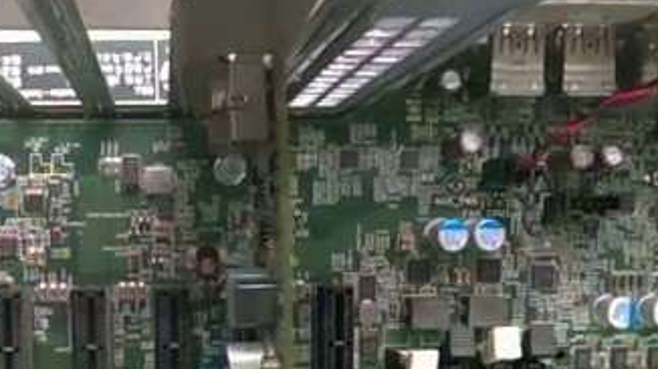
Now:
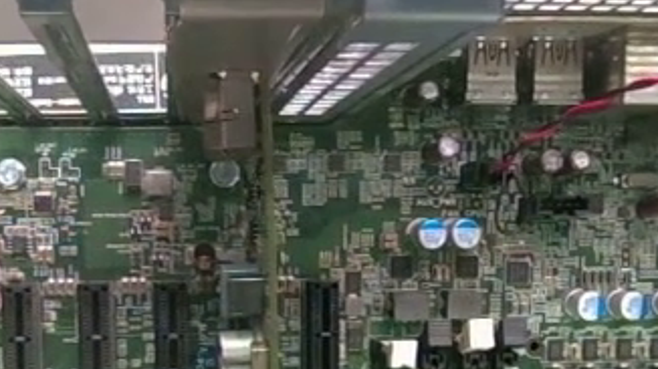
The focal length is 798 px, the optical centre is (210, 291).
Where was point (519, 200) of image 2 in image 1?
[545, 199]
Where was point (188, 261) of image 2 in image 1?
[190, 264]
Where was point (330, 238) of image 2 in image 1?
[342, 240]
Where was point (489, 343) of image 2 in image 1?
[516, 353]
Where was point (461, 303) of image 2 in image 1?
[483, 309]
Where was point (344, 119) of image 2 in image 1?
[357, 112]
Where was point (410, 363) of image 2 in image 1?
out of view
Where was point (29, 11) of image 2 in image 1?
out of view
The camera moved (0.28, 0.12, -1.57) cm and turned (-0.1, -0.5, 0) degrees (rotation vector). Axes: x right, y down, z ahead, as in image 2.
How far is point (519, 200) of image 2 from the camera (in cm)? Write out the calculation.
Same point in image 1: (545, 199)
Lens distortion: small
Corrected for the turn = (545, 199) rotated by (0.1, 0.5, 0) degrees = (553, 197)
Parallax in x = 553 - 519 = 34 px
Pixels from centre = 553 - 210 = 343 px
Depth = (focal length × move right - pixels from centre × move ahead) / parallax = (798 × 0.28 - 343 × (-1.57)) / 34 = (223.44 - (-538.51)) / 34 = 761.95 / 34 = 22.4 cm
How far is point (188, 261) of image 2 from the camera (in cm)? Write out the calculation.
Same point in image 1: (190, 264)
Lens distortion: small
Corrected for the turn = (190, 264) rotated by (0.1, 0.5, 0) degrees = (197, 263)
Parallax in x = 197 - 188 = 9 px, too small to triangulate
Depth ≈ 22.0 cm
